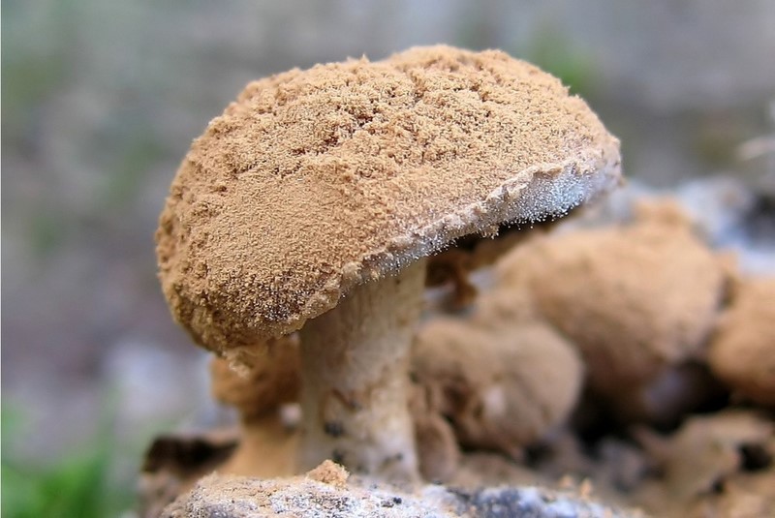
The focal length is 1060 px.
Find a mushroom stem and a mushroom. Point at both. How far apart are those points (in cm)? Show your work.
Mushroom stem: pixel (363, 380), depth: about 4.8 cm
Mushroom: pixel (365, 221), depth: about 3.8 cm
Offset in the image plane: about 0.7 cm
Depth offset = 4.8 - 3.8 = 1.0 cm
Distance = sqrt(offset in the image plane^2 + depth offset^2) = sqrt(0.7^2 + 1.0^2) = 1.2 cm
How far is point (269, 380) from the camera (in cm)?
5.4
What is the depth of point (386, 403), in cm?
4.9
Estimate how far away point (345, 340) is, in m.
0.047
